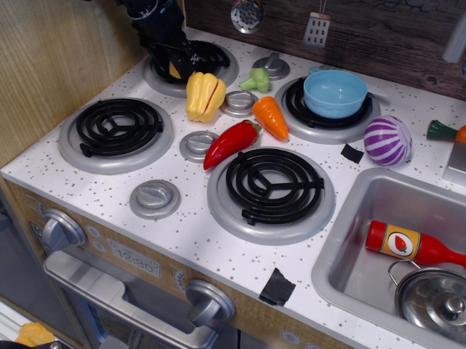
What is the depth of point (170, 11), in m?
0.519
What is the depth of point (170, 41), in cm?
52.9
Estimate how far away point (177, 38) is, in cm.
52.8
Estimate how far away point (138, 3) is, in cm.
48.6
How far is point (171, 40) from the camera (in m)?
0.529
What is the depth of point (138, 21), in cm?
49.8
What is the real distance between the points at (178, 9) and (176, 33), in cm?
2.7
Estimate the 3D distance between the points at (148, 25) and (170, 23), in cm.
3.2
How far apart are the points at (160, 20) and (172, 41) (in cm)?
2.7
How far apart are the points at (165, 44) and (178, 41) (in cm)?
1.6
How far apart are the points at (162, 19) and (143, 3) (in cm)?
3.4
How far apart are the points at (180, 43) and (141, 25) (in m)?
0.051
